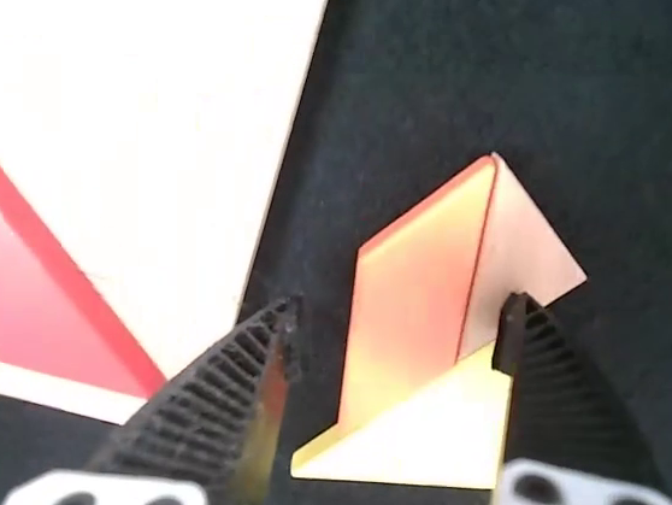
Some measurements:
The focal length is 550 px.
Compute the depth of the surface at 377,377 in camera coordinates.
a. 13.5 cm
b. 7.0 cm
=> a.
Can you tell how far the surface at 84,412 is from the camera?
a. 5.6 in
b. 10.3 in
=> a.
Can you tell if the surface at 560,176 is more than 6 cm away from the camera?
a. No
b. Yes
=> b.
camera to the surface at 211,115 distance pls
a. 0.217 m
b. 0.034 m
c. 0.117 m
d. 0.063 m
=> c.
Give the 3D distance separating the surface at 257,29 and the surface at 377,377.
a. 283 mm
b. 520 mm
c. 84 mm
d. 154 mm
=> c.
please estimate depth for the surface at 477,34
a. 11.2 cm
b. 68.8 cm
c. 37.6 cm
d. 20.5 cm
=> a.
